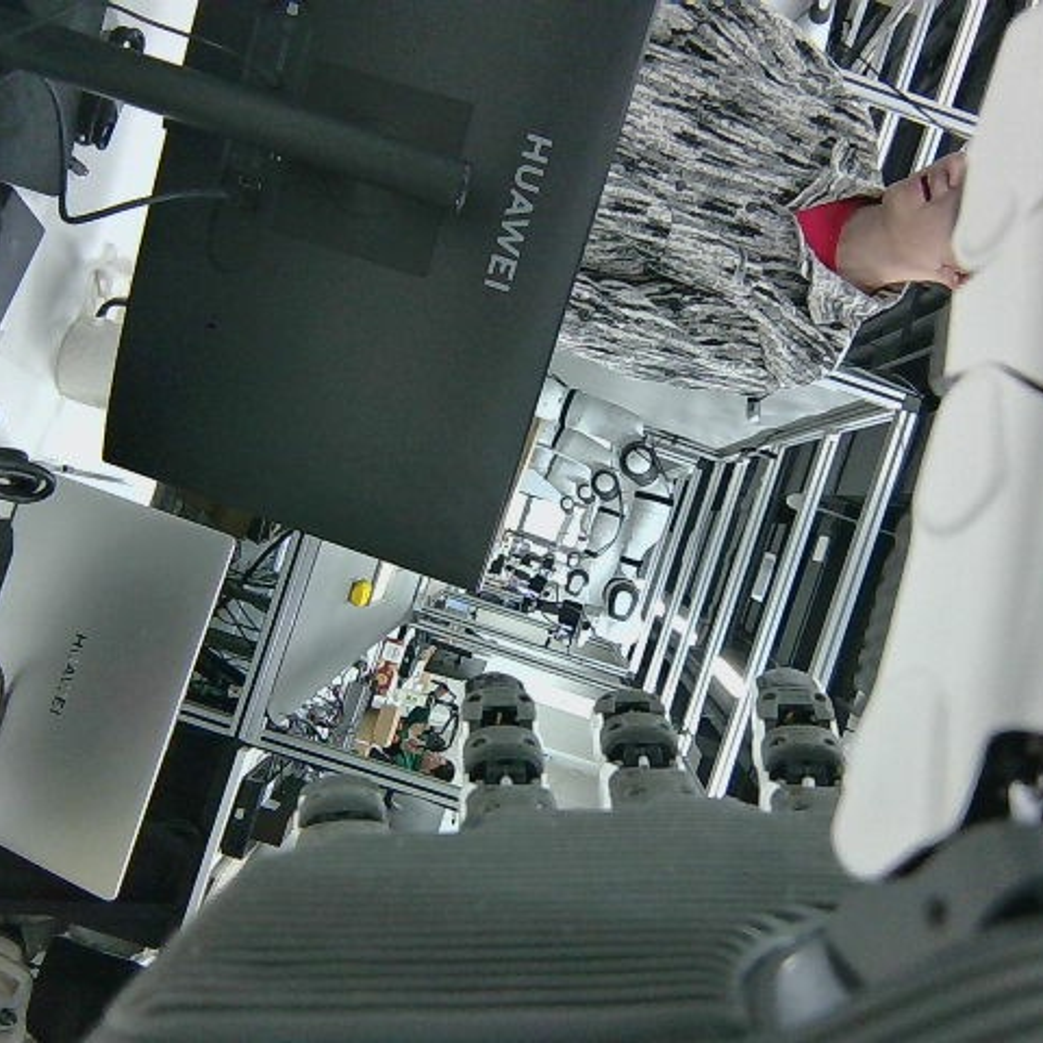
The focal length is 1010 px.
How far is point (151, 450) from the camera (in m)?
0.77
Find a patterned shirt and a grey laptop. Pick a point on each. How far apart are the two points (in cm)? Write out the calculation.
Patterned shirt: at (698, 292), depth ≈ 135.5 cm
Grey laptop: at (114, 581), depth ≈ 85.1 cm
Difference across the image ≈ 67.1 cm
Depth difference = 135.5 − 85.1 = 50.4 cm
Distance = √(difference across the image² + depth difference²) = √(67.1² + 50.4²) = 83.9 cm
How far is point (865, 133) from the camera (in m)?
1.34
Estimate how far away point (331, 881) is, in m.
0.10
